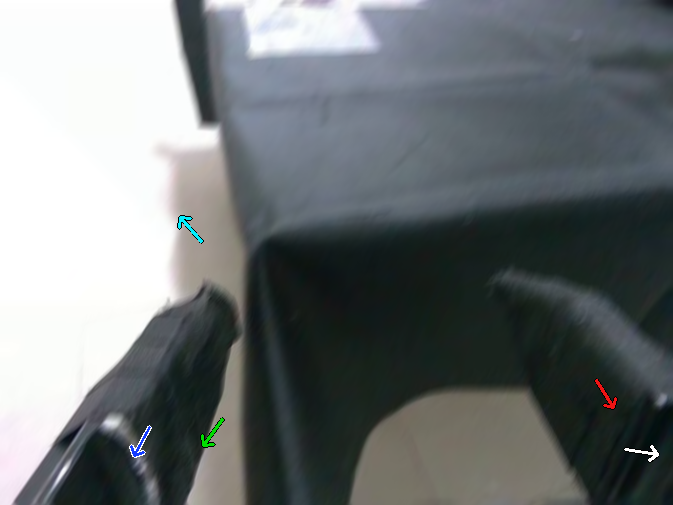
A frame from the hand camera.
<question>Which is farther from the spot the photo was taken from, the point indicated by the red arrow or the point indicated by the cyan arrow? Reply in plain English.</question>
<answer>The point indicated by the cyan arrow, by depth.</answer>
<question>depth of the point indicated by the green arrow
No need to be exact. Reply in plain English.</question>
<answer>8 cm, roughly.</answer>
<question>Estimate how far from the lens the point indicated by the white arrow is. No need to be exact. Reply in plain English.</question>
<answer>Maybe 6 cm.</answer>
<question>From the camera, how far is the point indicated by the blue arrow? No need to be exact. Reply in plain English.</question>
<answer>It's 6 cm away.</answer>
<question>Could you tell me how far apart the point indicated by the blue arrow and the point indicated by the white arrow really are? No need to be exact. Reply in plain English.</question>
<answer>Estimated: 8 cm.</answer>
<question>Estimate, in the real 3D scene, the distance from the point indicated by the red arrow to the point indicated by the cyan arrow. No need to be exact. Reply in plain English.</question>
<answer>About 116 cm apart.</answer>
